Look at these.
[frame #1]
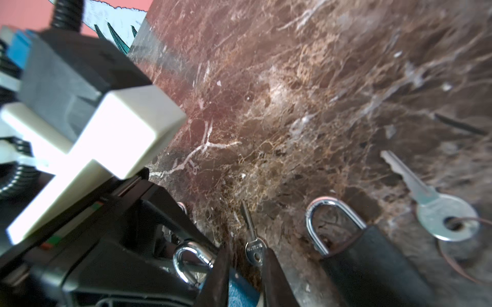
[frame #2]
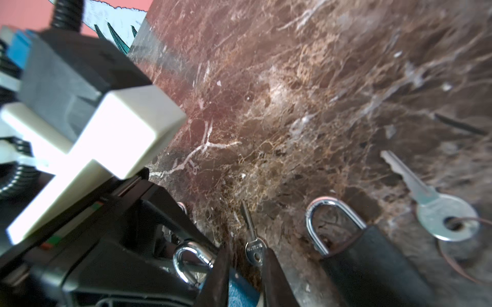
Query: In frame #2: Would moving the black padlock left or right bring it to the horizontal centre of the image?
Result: left
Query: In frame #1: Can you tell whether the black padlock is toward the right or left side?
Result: right
